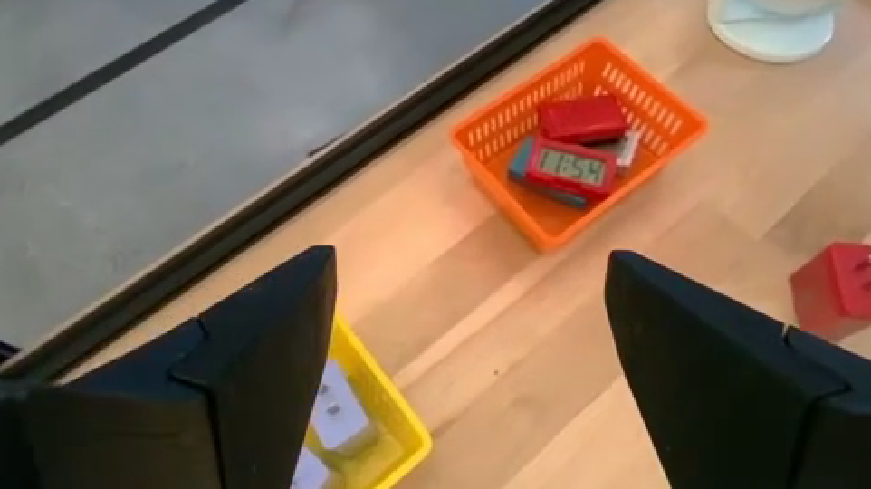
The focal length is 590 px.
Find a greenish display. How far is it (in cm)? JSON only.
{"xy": [560, 163], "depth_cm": 43.2}
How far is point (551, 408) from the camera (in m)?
0.374
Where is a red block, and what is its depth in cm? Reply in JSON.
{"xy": [841, 294], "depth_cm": 34.7}
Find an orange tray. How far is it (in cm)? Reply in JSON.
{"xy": [596, 71], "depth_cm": 47.4}
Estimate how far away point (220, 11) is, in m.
1.843
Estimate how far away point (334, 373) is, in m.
0.340
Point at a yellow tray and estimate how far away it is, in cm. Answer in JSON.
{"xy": [379, 401], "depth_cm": 35.9}
